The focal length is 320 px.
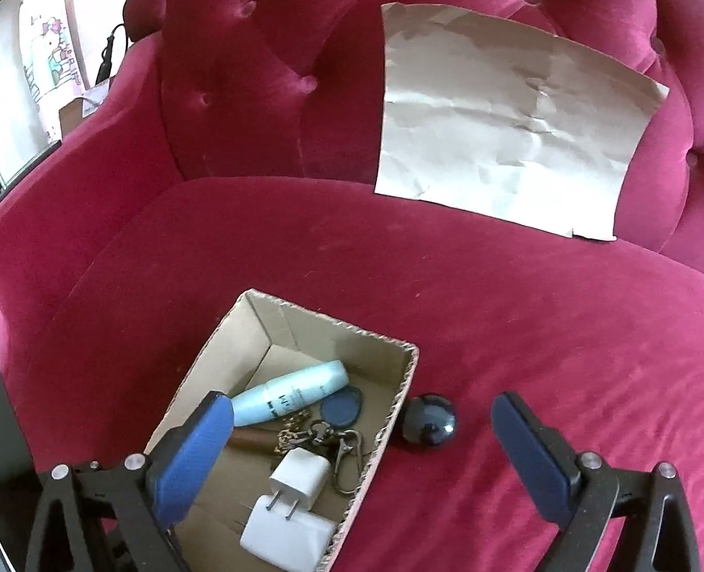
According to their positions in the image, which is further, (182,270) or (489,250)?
(182,270)

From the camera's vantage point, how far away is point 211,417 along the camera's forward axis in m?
0.092

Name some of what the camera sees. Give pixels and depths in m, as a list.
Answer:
- dark shiny ball (430, 418): 0.170 m
- light blue bottle (288, 393): 0.195 m
- open cardboard box (201, 357): 0.171 m
- tufted backrest (278, 65): 0.336 m
- blue fob (339, 405): 0.205 m

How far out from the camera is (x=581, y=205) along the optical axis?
0.294 metres

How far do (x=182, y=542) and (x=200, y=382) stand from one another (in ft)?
0.434

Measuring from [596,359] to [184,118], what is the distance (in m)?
0.640

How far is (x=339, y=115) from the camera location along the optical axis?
35.6cm

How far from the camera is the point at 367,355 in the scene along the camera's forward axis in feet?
0.630

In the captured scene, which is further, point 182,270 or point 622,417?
point 182,270

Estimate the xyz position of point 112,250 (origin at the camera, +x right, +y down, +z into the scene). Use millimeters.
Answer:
(-361, -58, 374)

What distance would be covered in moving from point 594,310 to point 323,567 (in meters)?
0.303

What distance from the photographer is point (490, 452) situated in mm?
182

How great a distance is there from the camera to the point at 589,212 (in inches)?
11.53

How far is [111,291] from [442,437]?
400mm

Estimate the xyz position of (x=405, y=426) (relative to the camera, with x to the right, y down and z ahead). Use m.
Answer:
(0.031, 0.083, 0.173)

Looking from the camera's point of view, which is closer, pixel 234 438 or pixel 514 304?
pixel 234 438

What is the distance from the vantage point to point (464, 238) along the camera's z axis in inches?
12.15

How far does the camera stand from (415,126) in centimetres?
32.3
